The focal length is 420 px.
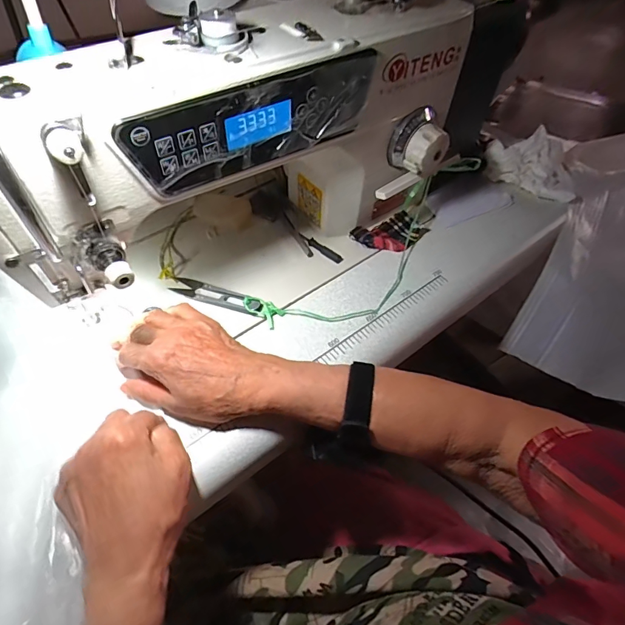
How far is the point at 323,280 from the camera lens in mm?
447

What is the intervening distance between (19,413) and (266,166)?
0.946 ft

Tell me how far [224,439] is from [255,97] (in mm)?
262

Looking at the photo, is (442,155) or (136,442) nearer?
(136,442)

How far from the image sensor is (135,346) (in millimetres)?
352

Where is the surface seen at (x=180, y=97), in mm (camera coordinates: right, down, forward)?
(-83, -135, 264)

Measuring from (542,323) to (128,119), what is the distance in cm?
46.9

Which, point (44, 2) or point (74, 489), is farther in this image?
point (44, 2)

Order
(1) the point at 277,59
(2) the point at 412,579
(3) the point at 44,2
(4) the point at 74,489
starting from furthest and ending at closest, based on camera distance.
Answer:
(3) the point at 44,2 → (2) the point at 412,579 → (1) the point at 277,59 → (4) the point at 74,489

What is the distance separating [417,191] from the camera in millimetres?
495

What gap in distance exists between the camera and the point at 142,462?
0.266 meters

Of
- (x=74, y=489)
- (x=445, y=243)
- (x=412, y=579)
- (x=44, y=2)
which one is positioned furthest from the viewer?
(x=44, y=2)

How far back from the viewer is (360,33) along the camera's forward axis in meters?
0.338

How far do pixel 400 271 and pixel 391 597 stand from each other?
314 mm

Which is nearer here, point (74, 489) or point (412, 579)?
point (74, 489)

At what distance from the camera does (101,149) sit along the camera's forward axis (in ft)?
0.848

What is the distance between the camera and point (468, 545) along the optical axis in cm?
44.5

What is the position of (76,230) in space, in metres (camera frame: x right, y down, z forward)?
(-0.158, -0.055, 0.283)

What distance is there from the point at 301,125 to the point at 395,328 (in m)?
0.205

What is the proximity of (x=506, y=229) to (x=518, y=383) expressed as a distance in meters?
0.608

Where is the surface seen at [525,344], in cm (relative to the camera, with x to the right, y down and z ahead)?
(26.1, 3.9, 51.7)

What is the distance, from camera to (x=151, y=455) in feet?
0.895

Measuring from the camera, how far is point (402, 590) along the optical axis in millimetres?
389
